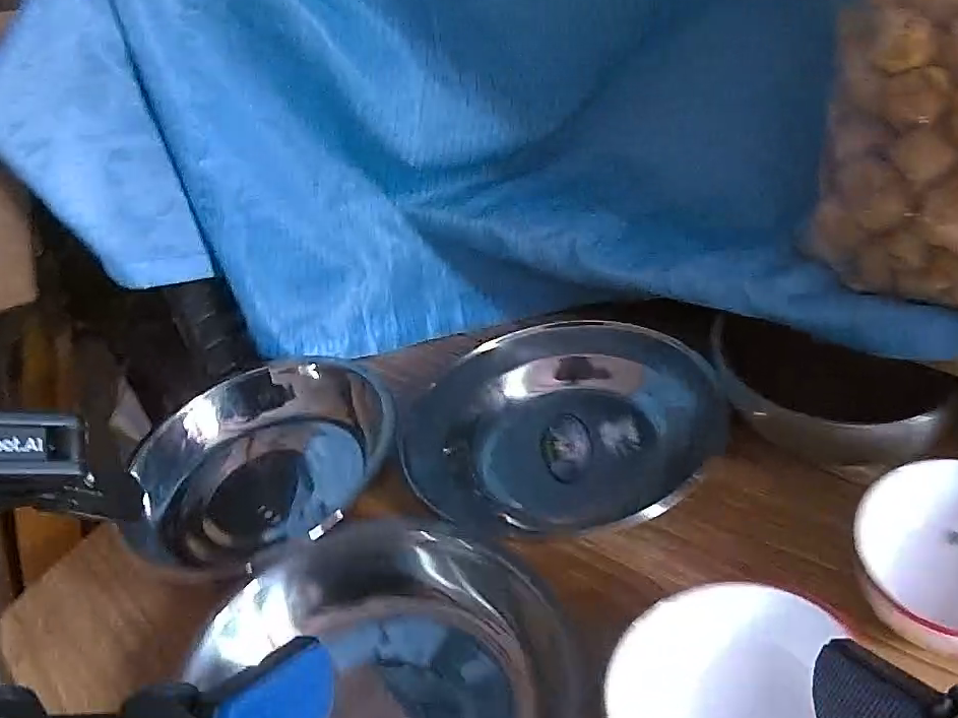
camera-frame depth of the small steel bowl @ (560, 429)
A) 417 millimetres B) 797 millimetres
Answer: A) 417 millimetres
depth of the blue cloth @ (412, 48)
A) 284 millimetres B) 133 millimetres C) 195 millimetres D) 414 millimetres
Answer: D) 414 millimetres
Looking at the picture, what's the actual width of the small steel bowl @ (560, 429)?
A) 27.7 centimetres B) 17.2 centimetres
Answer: B) 17.2 centimetres
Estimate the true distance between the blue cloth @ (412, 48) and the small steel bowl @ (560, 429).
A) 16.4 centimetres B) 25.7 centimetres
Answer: B) 25.7 centimetres
